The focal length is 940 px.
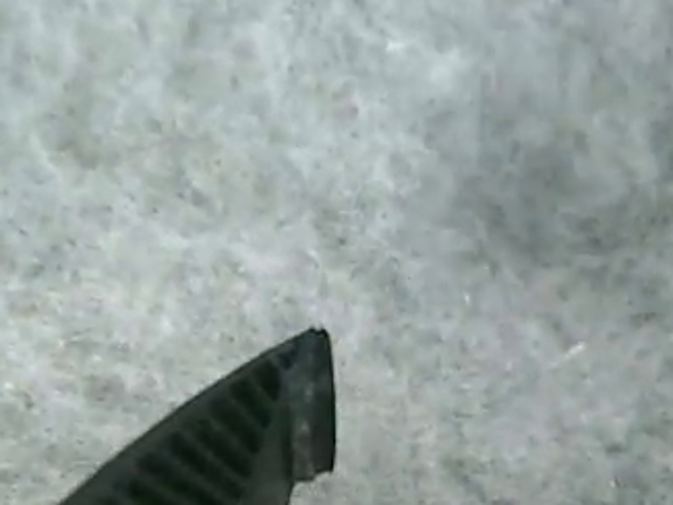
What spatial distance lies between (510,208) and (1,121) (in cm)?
7.8

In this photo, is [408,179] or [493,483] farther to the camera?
[493,483]

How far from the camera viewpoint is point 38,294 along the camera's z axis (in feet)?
0.506

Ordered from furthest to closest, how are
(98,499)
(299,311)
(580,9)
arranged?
(299,311) → (580,9) → (98,499)

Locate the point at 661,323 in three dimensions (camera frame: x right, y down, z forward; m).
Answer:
(0.053, 0.012, 0.152)

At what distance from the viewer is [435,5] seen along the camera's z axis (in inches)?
5.17

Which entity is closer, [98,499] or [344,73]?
[98,499]

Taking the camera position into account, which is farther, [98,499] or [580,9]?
[580,9]

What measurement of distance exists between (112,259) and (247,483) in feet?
0.198

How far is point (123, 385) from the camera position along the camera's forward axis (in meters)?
0.162

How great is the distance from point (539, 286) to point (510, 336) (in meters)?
0.010

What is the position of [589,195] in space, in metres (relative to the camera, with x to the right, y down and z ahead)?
(0.039, -0.009, 0.143)

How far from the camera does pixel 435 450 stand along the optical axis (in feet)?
0.542

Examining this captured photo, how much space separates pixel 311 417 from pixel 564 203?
0.056m

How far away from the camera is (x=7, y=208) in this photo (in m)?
0.148

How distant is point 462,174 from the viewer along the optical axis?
0.143 m

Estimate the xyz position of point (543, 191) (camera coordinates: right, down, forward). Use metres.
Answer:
(0.032, -0.009, 0.143)

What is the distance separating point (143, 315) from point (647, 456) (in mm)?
90

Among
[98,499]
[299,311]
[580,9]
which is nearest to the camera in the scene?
[98,499]

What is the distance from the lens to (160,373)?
0.526ft

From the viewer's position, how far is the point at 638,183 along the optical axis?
0.465 ft

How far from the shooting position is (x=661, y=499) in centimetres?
16.8
